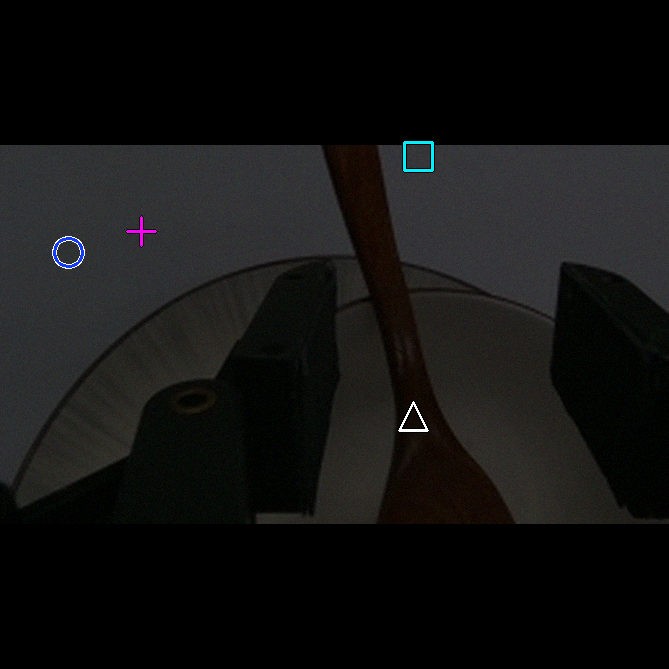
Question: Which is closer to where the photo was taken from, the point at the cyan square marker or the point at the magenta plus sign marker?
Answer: The point at the magenta plus sign marker.

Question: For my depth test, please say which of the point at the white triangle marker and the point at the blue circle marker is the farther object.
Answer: The point at the blue circle marker.

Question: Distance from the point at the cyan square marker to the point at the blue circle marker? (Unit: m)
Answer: Roughly 0.164 m.

